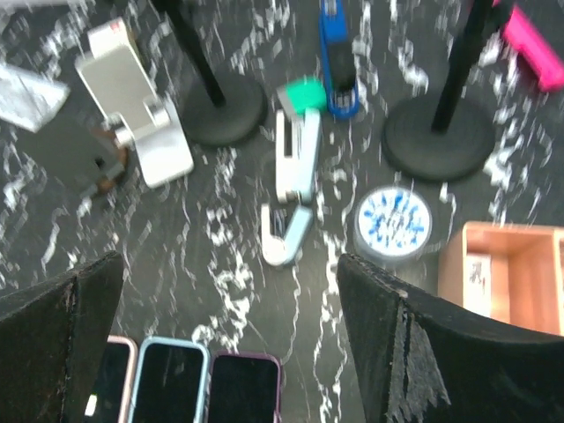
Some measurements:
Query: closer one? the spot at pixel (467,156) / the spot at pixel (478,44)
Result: the spot at pixel (478,44)
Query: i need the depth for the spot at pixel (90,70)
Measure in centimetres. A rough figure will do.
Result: approx. 39 cm
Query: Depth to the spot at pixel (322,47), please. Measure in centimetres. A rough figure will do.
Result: approx. 48 cm
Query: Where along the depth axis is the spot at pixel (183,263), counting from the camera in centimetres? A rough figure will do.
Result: approx. 43 cm
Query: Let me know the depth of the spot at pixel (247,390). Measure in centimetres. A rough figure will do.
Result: approx. 37 cm
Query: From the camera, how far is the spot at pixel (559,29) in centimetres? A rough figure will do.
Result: approx. 45 cm
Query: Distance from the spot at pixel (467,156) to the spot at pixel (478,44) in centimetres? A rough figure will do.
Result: approx. 13 cm
